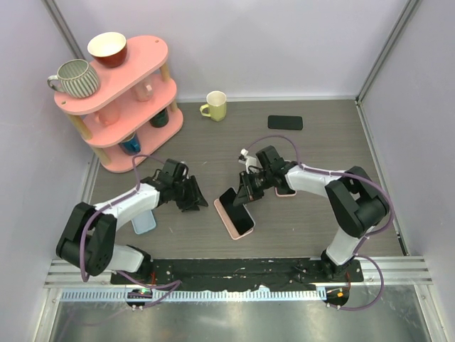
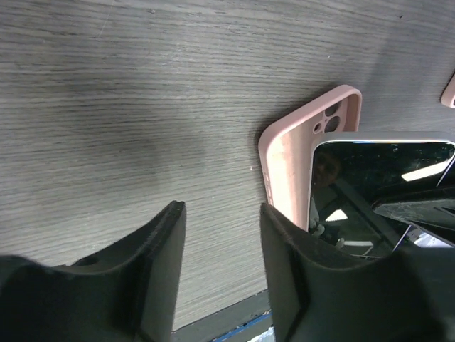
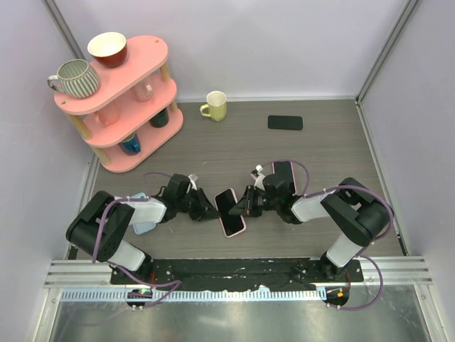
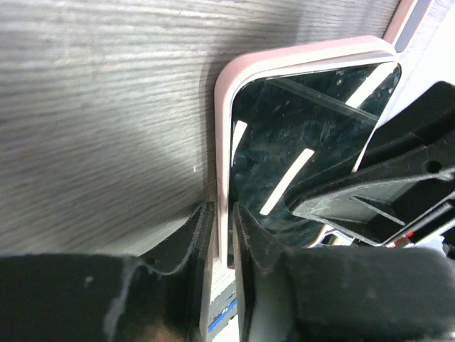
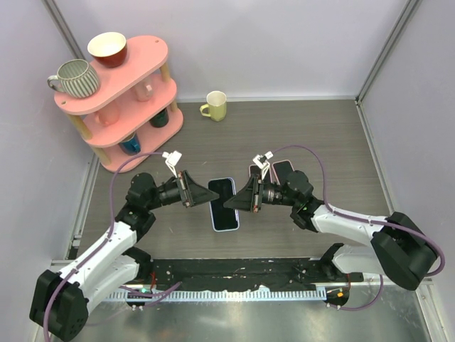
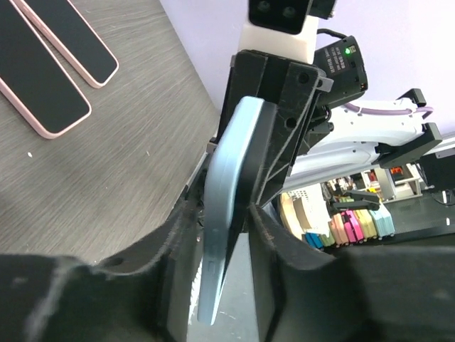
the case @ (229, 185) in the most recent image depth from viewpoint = 4.4 in
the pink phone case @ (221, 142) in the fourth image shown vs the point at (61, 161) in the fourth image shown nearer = the point at (61, 161) in the fourth image shown
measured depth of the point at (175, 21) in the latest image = 26.9 in
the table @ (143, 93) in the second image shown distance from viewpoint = 4.9 in
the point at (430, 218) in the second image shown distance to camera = 7.3 in
